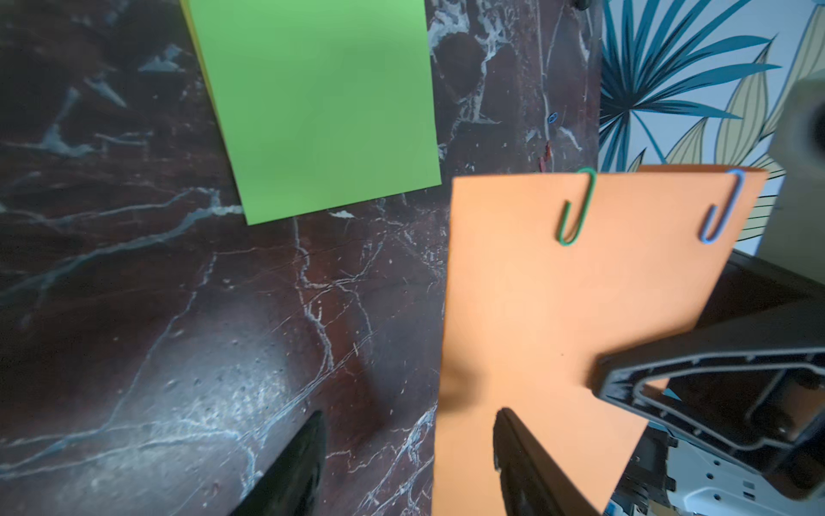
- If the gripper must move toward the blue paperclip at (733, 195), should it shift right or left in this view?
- right
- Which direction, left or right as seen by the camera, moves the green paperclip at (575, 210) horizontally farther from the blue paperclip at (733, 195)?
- left
